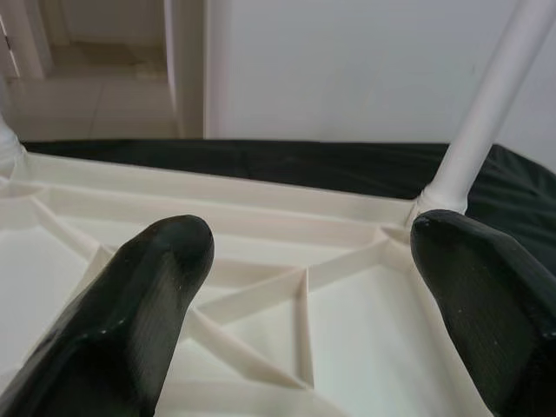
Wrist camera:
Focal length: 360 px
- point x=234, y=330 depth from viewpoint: 9.6 inches
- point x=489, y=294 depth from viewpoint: 2.7 inches
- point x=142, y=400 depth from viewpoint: 2.6 inches
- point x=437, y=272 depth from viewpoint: 3.5 inches
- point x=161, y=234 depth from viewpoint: 3.1 inches
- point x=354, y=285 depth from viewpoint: 11.5 inches
